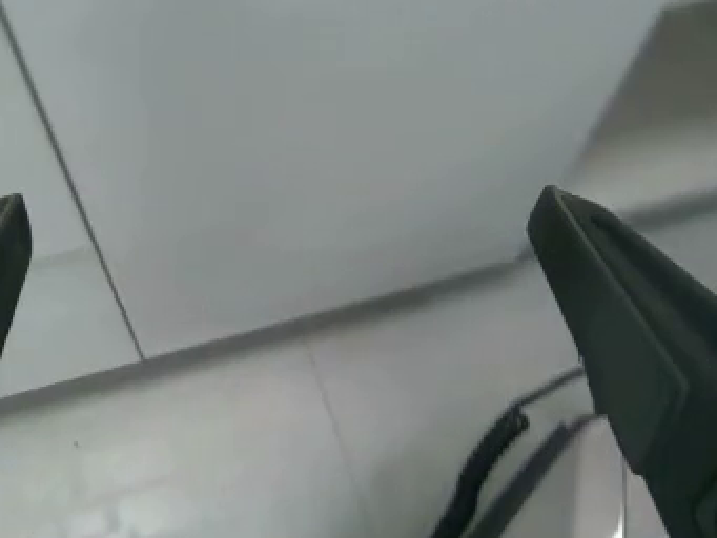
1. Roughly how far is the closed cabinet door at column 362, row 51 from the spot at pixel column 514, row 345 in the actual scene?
0.496 m
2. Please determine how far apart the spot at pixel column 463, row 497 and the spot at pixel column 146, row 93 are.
0.532 m
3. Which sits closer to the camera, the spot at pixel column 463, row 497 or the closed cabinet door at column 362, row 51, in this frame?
the closed cabinet door at column 362, row 51
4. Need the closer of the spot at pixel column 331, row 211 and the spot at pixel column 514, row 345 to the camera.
the spot at pixel column 331, row 211
